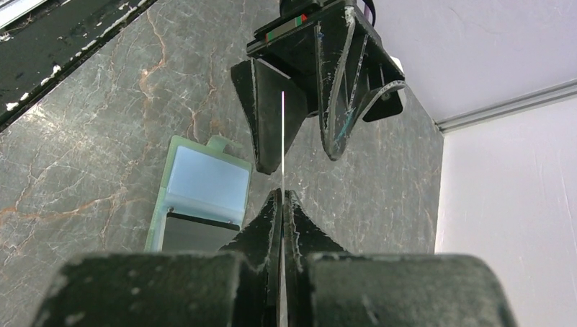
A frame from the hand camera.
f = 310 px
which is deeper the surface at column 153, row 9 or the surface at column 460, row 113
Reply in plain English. Looks like the surface at column 460, row 113.
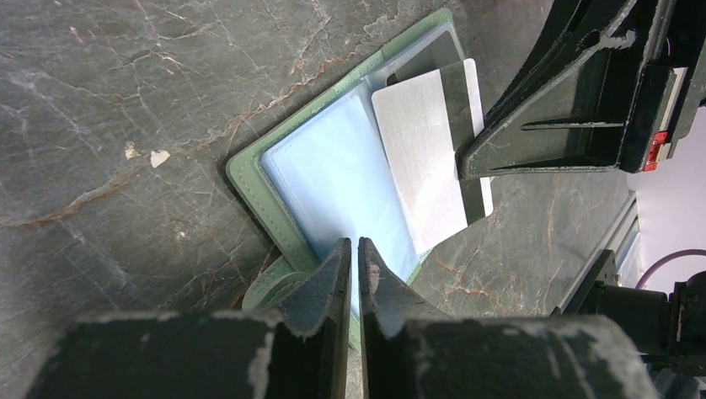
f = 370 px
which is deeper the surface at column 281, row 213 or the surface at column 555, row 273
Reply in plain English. Looks like the surface at column 555, row 273.
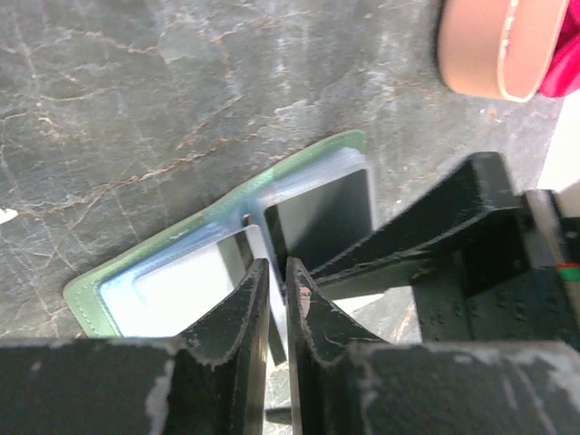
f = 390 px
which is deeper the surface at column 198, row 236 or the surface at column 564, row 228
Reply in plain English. Looks like the surface at column 198, row 236.
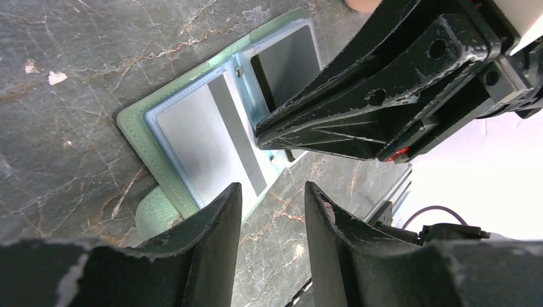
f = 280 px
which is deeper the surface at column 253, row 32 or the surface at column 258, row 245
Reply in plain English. Looks like the surface at column 258, row 245.
